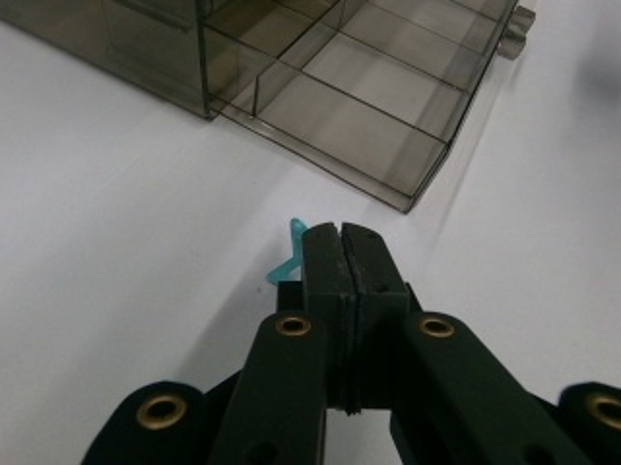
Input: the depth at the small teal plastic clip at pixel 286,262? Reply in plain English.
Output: Along the camera's viewing axis, the small teal plastic clip at pixel 286,262 is 12.8 cm out.
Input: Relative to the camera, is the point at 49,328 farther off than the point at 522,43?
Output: No
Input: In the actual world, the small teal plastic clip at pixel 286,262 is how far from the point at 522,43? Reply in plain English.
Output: Straight-line distance, the small teal plastic clip at pixel 286,262 to the point at 522,43: 14.5 cm.
